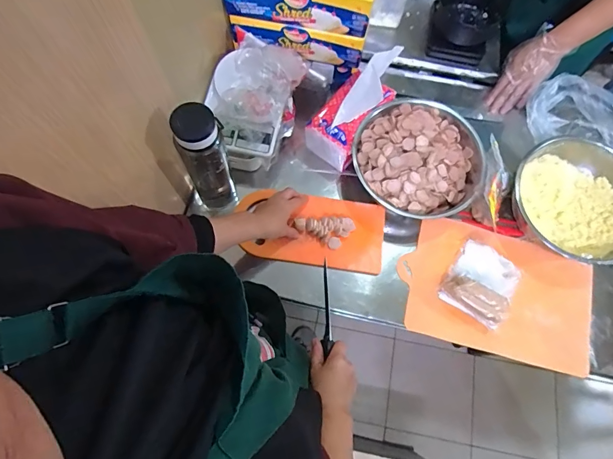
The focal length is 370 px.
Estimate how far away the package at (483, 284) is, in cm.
68.9
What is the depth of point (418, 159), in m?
0.715
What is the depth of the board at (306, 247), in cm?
73.1
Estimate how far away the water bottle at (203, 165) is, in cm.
64.3
